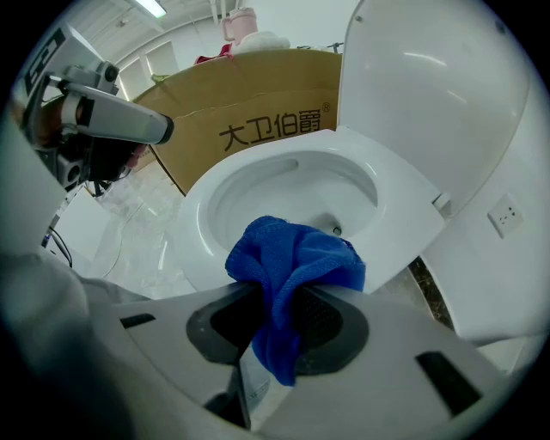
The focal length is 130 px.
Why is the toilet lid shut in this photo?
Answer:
It isn't shut; the lid is raised.
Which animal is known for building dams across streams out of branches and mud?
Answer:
The beaver builds dams out of branches and mud.
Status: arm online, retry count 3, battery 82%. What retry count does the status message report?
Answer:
3 retries
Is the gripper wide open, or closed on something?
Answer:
Closed on something
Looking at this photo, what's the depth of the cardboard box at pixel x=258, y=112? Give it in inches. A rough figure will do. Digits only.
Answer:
13
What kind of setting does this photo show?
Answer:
It shows a bright indoor space with white walls, set up with a toilet.
